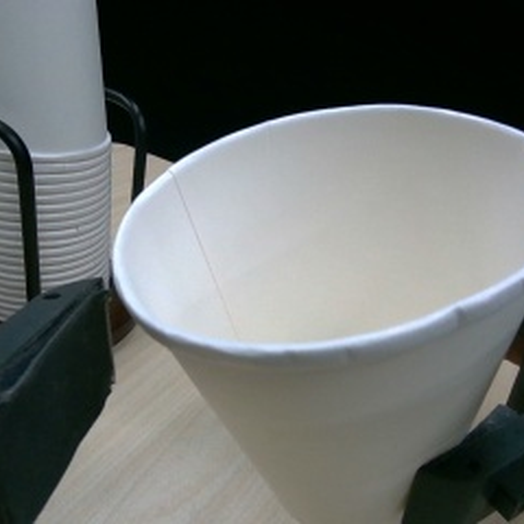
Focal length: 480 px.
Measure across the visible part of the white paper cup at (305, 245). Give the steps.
True size ≈ 7.7 cm
Endpoints: (188, 156), (487, 383)
Size in pixels = √((487 - 188)² + (383 - 156)²) = 375 px
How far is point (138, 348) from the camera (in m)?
0.28
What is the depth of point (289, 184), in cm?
11.9
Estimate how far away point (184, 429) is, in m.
0.24
